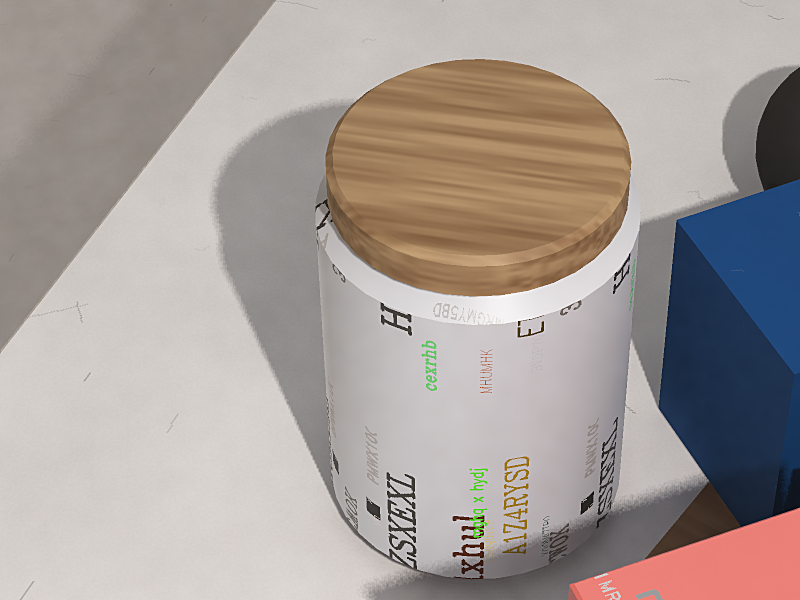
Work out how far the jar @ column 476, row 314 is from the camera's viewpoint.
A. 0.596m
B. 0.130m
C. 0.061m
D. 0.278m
A. 0.596m

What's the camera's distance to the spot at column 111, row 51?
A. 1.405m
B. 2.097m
B. 2.097m

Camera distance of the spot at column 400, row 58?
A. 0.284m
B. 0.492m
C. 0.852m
C. 0.852m

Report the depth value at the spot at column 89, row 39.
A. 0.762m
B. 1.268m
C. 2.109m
C. 2.109m

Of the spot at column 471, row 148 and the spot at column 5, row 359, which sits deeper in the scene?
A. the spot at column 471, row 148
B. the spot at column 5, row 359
B. the spot at column 5, row 359

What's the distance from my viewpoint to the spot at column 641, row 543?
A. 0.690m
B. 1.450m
A. 0.690m

